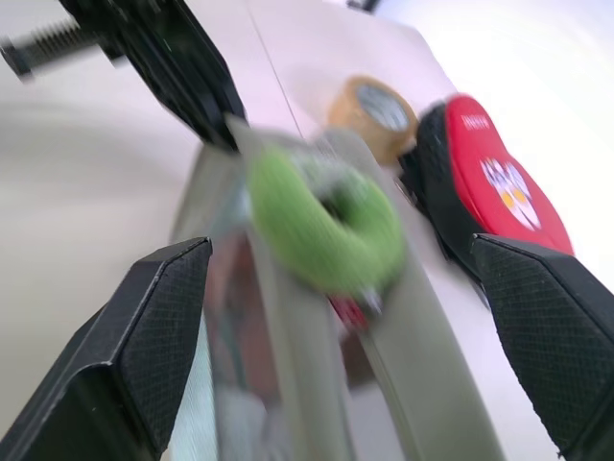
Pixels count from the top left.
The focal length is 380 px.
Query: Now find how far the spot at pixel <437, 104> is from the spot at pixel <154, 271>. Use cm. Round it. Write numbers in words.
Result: Forty-six centimetres
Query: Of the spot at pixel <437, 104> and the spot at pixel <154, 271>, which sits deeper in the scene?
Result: The spot at pixel <437, 104>
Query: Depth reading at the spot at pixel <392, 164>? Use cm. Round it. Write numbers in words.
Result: Forty-eight centimetres
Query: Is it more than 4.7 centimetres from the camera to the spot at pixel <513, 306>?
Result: Yes
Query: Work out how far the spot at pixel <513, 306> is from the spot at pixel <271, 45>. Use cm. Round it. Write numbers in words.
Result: Fifty-two centimetres
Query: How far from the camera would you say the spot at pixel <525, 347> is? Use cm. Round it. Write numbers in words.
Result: Eight centimetres
